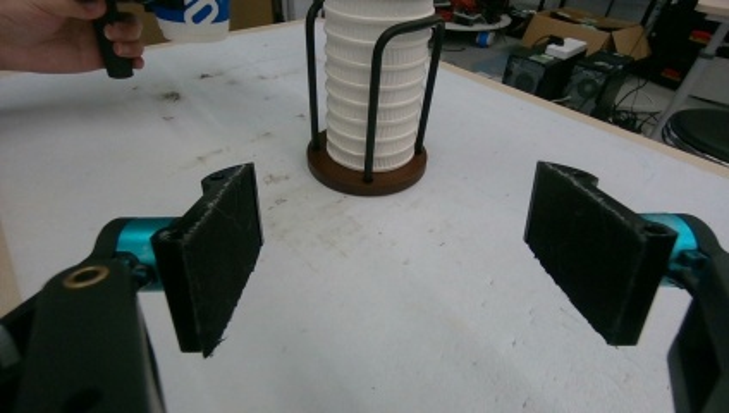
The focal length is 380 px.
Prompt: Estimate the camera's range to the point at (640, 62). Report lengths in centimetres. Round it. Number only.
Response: 223

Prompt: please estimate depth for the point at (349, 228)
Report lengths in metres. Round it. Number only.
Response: 0.27

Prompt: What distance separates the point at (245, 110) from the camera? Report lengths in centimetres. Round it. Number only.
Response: 41

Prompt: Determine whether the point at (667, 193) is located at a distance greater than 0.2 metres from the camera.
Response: yep

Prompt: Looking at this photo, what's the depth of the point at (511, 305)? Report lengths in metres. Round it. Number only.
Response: 0.23

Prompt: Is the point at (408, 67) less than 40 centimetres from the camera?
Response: yep

